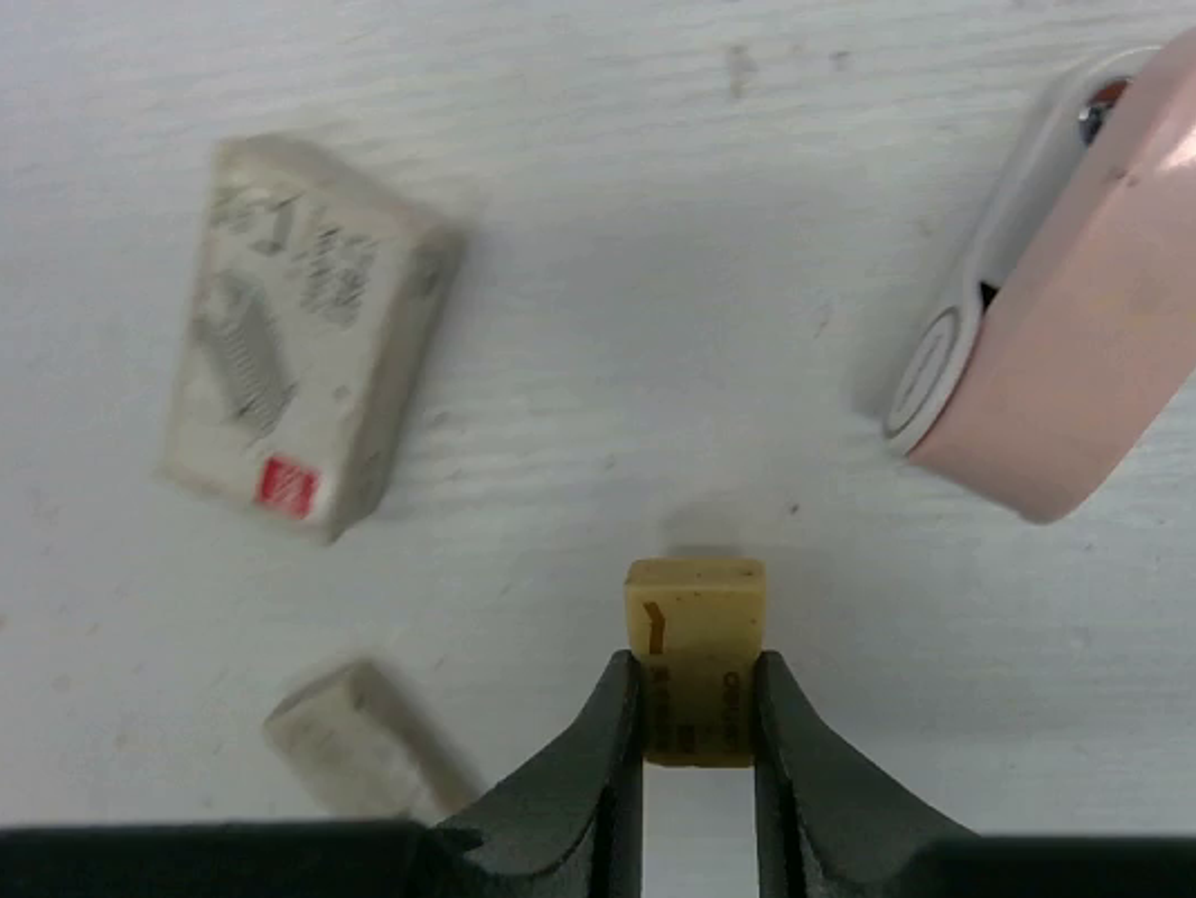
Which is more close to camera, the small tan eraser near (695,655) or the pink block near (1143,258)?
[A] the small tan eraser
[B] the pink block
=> B
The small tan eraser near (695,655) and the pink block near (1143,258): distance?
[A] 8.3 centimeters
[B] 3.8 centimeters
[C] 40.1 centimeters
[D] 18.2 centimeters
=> A
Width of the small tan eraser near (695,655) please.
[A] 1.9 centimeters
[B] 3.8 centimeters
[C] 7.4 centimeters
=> A
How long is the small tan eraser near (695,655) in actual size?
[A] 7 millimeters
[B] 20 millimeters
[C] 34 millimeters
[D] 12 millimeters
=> C
